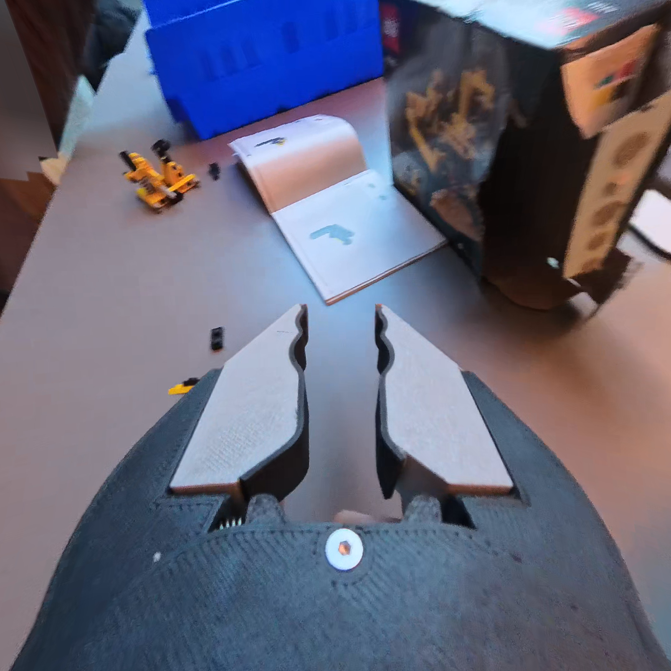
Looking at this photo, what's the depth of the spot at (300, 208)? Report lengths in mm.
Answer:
274
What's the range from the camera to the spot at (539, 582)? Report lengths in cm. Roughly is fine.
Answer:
5
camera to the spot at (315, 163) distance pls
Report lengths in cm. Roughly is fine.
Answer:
28
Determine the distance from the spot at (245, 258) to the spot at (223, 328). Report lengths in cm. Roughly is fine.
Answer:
7
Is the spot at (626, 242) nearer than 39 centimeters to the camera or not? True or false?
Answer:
true
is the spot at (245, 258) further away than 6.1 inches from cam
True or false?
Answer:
true
